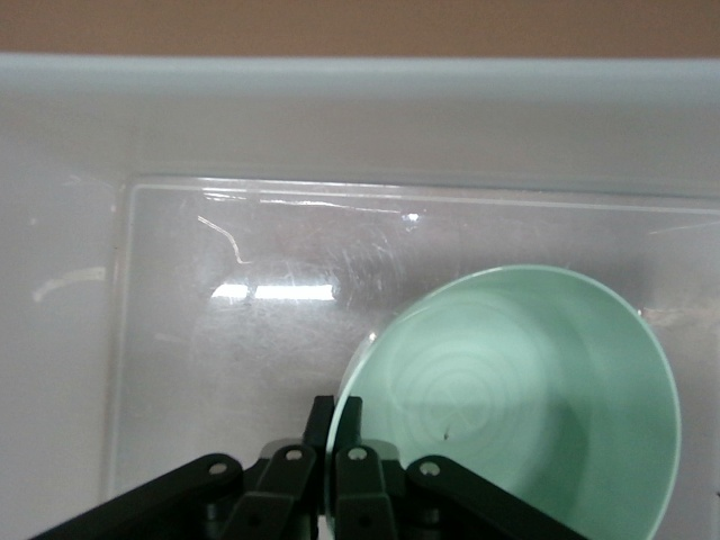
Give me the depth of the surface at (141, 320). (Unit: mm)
223 millimetres from the camera.
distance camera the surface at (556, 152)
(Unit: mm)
Around 158 millimetres.
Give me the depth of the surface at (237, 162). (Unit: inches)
Its depth is about 7.7 inches.
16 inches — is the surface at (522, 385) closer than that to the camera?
Yes.
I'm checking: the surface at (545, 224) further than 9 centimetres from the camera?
Yes.
